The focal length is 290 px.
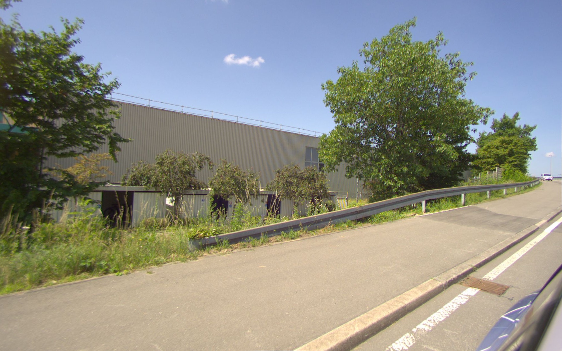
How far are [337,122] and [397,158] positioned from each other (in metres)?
4.09

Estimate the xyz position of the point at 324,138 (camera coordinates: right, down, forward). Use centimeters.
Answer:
(327, -225, 2024)

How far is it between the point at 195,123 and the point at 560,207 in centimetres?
2671

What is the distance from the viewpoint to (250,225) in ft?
67.3

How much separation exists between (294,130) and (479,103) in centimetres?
2275

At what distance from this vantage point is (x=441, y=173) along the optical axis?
60.5ft

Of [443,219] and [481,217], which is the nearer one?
[443,219]

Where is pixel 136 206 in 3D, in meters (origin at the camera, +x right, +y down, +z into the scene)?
(-8.20, 1.94, 16.91)

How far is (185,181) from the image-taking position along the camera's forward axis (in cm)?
1784

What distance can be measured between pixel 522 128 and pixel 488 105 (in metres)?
39.8

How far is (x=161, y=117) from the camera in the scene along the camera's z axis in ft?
88.1

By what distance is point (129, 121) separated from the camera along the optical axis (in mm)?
25264

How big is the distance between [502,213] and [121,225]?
1873 cm

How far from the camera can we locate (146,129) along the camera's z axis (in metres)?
26.1

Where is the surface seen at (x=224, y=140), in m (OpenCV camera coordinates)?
(-5.59, -3.22, 30.92)

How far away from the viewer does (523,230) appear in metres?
7.03

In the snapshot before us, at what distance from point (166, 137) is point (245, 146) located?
28.4ft

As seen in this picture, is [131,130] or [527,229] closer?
[527,229]

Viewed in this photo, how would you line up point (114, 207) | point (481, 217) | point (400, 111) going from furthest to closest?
point (114, 207)
point (400, 111)
point (481, 217)

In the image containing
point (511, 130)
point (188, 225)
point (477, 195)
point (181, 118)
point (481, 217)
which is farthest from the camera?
point (511, 130)

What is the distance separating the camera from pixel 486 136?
1861 inches

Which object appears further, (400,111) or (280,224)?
(280,224)

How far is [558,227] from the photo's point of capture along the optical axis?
315 inches
